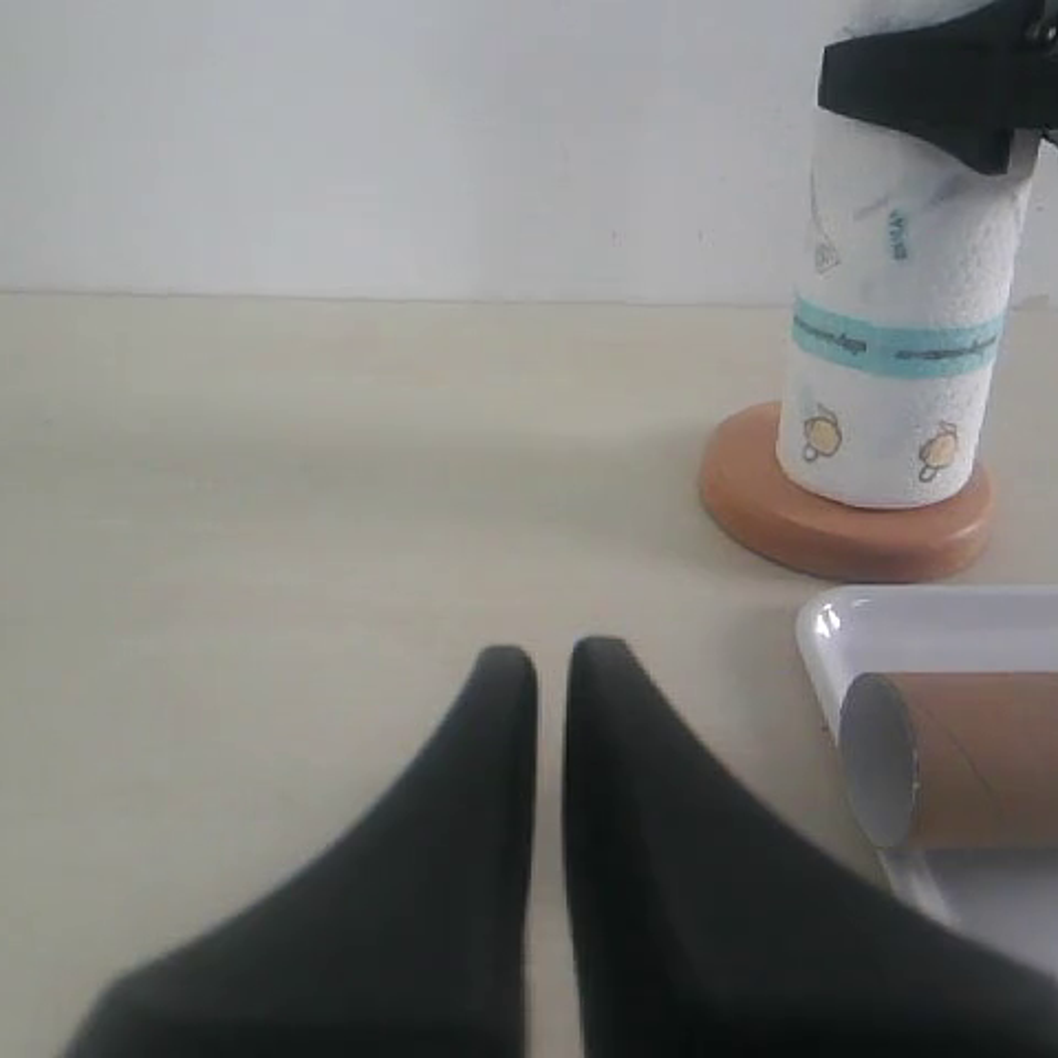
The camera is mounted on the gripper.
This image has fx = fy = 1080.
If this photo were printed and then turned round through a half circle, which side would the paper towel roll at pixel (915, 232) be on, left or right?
left
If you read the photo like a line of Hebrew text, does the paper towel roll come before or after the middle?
before
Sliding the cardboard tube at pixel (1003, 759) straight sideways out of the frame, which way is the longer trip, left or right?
left
